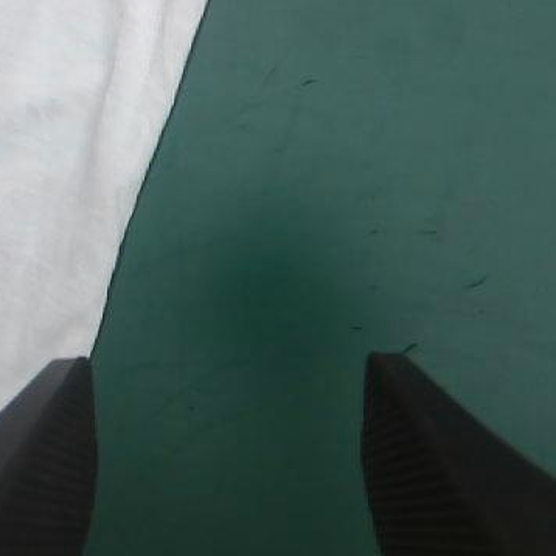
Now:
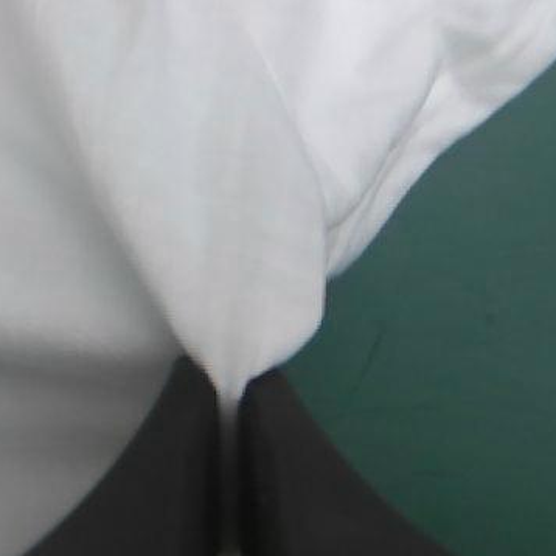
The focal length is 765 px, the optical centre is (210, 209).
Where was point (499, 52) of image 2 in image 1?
out of view
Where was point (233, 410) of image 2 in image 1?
on the gripper
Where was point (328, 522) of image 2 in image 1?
on the gripper
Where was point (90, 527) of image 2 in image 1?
on the gripper
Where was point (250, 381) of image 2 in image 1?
on the gripper
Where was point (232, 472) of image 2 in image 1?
on the gripper
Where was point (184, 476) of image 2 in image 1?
on the gripper
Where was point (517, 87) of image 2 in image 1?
out of view
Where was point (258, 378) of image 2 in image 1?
on the gripper
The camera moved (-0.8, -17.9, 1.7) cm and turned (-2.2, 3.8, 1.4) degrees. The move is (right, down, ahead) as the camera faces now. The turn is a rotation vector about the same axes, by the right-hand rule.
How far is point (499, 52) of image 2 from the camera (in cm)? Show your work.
In image 1: out of view, so can't triangulate
Depth ≈ 23.7 cm
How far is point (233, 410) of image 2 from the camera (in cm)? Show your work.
In image 1: it moves with the camera, so can't triangulate
Depth ≈ 10.4 cm
